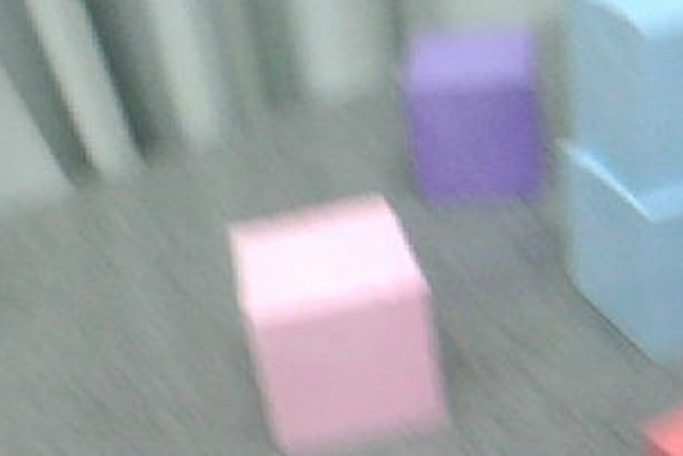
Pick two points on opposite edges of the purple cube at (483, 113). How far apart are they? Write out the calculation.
Physical size ≈ 6.1 cm
Edge pixels: (407, 118), (539, 110)
Size in pixels = √((539 − 407)² + (118 − 110)²) = 132 px
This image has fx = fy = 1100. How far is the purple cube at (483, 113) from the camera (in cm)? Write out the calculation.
Depth = focal length × physical size ÷ size in pixels = 1100 × 6.1 ÷ 132 = 50.8 cm
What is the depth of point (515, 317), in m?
0.450
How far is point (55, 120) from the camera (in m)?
0.634
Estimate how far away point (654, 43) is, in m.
0.355
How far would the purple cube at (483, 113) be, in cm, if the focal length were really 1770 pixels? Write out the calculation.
Depth = focal length × physical size ÷ size in pixels = 1770 × 6.1 ÷ 132 = 81.8 cm
